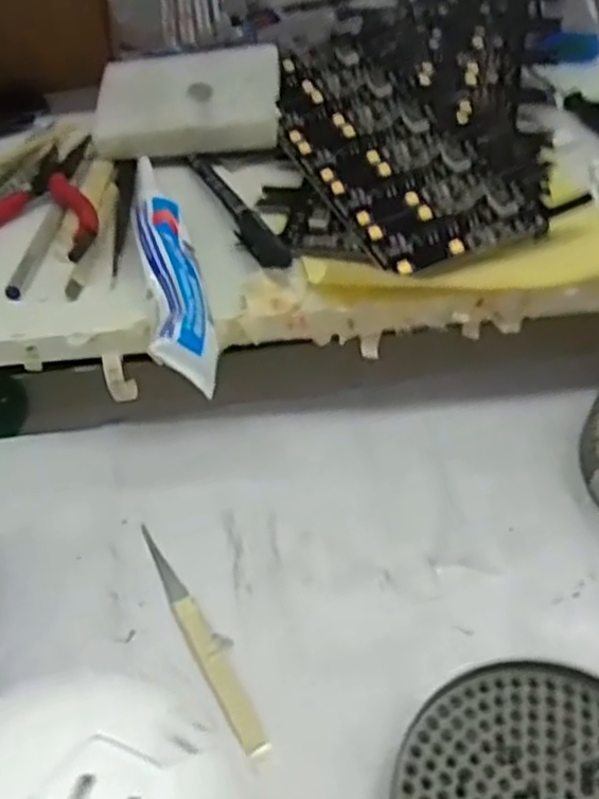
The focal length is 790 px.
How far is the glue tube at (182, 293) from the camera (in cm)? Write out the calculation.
Endpoints: (148, 158), (173, 370)
Actual size ~ 9.9 cm
Size in the image = sqrt((173 - 148)**2 + (370 - 158)**2) = 213 px
Distance = focal length * actual size / size in the image = 790 * 9.9 / 213 = 36.7 cm
